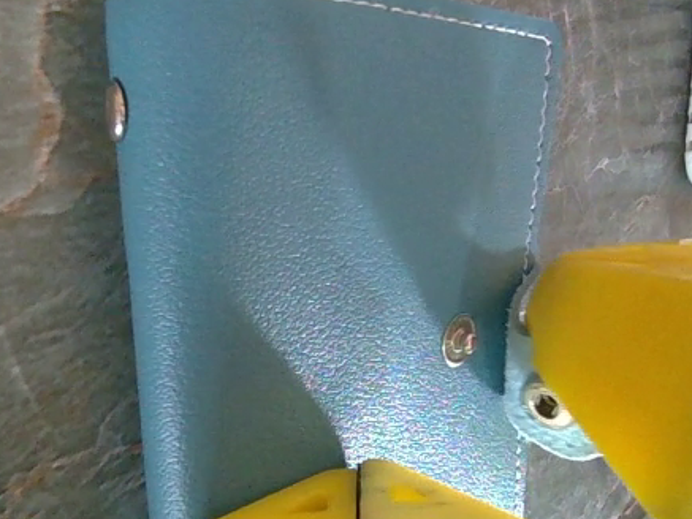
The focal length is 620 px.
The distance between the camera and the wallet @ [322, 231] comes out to 8 centimeters.
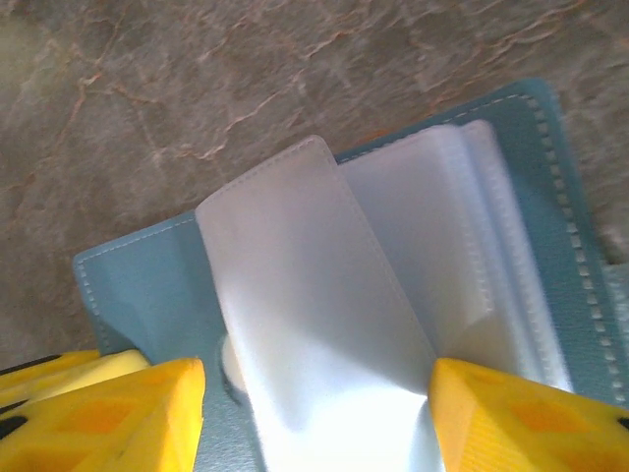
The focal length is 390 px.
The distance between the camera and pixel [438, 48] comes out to 9 centimeters.
